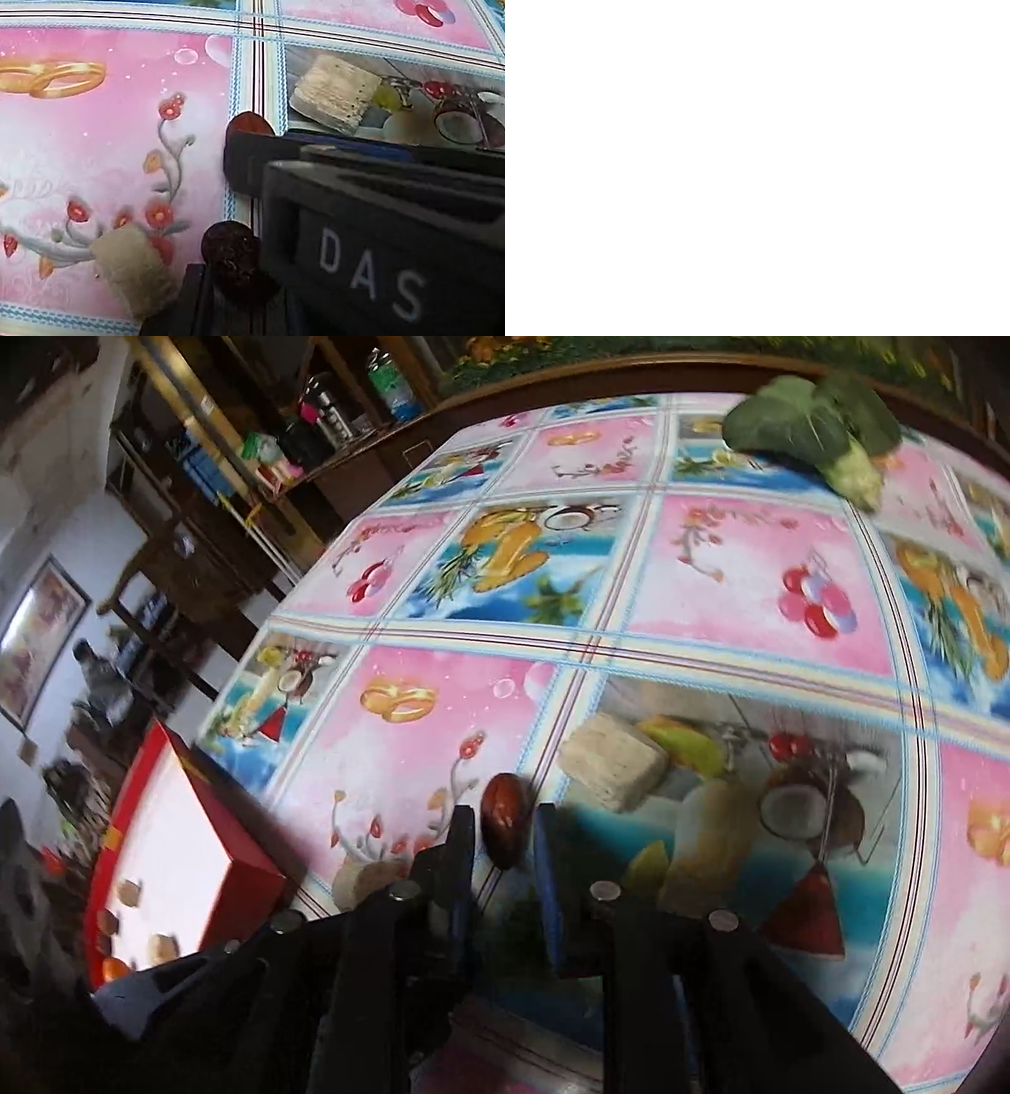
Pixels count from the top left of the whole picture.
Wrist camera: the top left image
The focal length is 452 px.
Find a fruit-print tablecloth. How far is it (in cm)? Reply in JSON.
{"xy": [78, 181], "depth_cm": 14.6}
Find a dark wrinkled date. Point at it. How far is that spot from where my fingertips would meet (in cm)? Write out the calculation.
Where the fingertips would meet: pixel (248, 280), depth ≈ 13.1 cm
Dark wrinkled date: pixel (239, 264), depth ≈ 12.2 cm
Ahead = object depth - fingertip depth = 12.2 - 13.1 = -0.9 cm
Right of the fingertips ≈ -0.2 cm
Down from the fingertips ≈ -0.7 cm
Distance = √(ahead² + right² + down²) = √((-0.9)² + (-0.2)² + (-0.7)²) = 1.2 cm
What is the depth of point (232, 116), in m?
0.172
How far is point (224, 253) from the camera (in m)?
0.125
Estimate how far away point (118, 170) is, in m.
0.151
